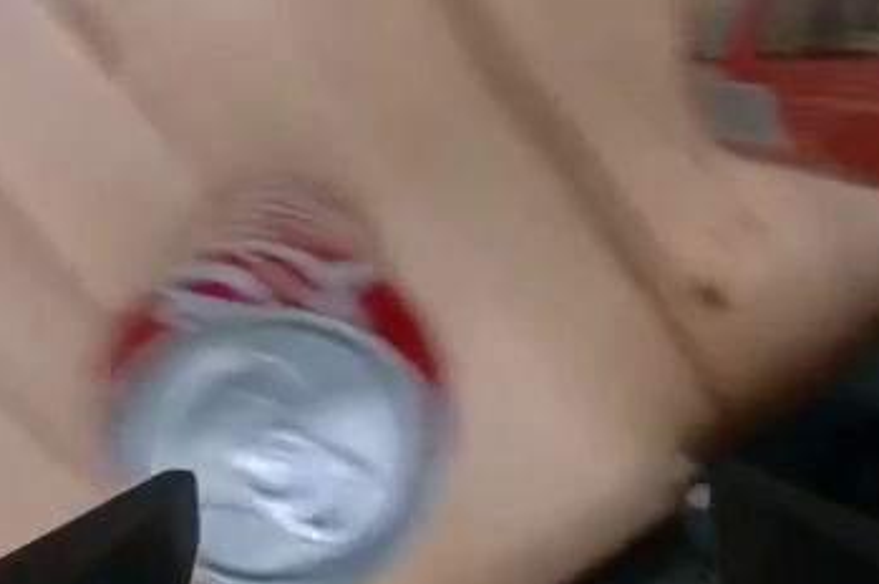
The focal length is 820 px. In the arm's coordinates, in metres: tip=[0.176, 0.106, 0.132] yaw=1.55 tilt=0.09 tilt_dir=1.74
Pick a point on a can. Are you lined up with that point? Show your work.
Can: pixel (278, 373)
Where the gripper would land: (436, 413)
Error right in the picture ≈ -0.026 m
Error up in the picture ≈ 0.009 m
Picture right, in the arm's axes = (cos(yaw), sin(yaw)) = (cos(1.55), sin(1.55)) = (0.021, 1.000)
Picture up, in the arm's axes = (-sin(yaw), cos(yaw)) = (-1.000, 0.021)
Move = error right · picture right + error up · picture up = -0.026 · (0.021, 1.000) + 0.009 · (-1.000, 0.021) = (-0.010, -0.026) m
Goal = tip + move = (0.176, 0.106) + (-0.010, -0.026) = (0.166, 0.080) m
Distance to move = √((-0.010)² + (-0.026)²) = 0.028 m
Lined up (within 0.02 m)? 0.028 ≥ 0.02, so no
